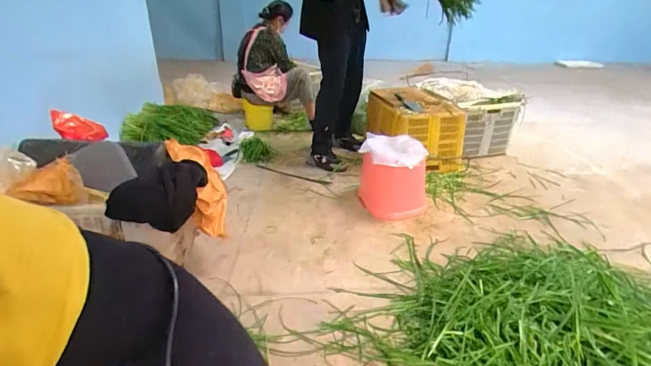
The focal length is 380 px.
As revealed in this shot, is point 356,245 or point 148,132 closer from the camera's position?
point 356,245

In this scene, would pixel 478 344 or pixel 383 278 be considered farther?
pixel 383 278

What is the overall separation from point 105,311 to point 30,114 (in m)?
1.407

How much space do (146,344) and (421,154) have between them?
1.483m

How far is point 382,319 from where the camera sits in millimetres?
1158

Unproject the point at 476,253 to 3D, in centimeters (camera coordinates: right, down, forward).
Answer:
(54.0, 25.1, 135.6)

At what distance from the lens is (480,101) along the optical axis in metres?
2.096

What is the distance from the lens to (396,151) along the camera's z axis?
168.2 cm

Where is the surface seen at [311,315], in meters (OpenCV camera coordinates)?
(-0.042, 0.408, 1.176)

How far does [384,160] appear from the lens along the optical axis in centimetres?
154.5

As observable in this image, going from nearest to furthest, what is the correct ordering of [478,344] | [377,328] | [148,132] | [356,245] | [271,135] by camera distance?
[478,344] → [377,328] → [356,245] → [148,132] → [271,135]

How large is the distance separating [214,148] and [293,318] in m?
1.646

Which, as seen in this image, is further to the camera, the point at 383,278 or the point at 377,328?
the point at 383,278

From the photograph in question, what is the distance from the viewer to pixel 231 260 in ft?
4.659

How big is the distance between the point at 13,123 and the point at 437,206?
1729mm

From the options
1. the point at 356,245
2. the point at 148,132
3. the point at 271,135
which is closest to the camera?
the point at 356,245

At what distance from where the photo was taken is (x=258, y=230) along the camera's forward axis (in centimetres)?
167.1

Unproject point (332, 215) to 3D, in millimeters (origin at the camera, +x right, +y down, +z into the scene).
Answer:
(34, 150, 1778)

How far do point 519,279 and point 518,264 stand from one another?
0.068m

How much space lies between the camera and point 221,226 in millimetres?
1371

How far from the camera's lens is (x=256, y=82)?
2575mm

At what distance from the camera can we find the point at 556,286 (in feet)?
3.501

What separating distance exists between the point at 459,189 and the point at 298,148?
1092mm
